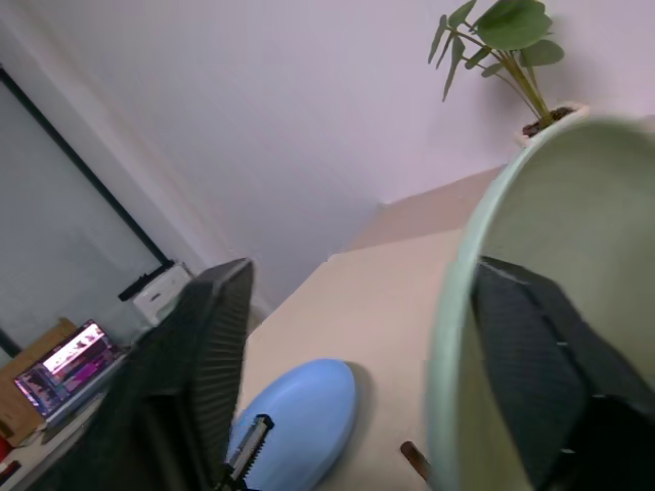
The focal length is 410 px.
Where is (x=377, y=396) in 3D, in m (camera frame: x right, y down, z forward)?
(0.055, 0.153, 0.413)

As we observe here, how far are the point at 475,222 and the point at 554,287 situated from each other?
26mm

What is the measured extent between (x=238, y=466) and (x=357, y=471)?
0.14 m

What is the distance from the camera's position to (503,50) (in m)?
0.50

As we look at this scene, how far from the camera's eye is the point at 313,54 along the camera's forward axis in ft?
2.73

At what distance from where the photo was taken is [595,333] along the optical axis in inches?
2.62

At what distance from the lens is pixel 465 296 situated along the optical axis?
3.52 inches

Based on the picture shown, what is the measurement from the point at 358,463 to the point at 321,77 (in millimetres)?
740

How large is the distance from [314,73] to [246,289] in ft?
2.78

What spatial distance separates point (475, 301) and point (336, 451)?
32.4cm

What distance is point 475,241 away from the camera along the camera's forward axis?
9.4 cm

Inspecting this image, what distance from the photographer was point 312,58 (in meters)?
0.84

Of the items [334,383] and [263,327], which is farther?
[263,327]

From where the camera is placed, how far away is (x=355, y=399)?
407mm

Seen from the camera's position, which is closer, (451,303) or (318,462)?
(451,303)

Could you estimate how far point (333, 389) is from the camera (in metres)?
0.46

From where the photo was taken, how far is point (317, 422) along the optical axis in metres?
0.42

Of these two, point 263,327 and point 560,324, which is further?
point 263,327

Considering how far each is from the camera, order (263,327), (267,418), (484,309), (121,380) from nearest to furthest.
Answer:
(121,380) < (484,309) < (267,418) < (263,327)

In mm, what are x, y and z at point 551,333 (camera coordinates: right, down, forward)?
(38, 15, 67)

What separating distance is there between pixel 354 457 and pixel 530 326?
0.34 m

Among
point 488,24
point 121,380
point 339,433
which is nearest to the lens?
point 121,380

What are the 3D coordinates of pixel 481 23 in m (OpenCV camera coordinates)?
(0.210, -0.296, 0.531)
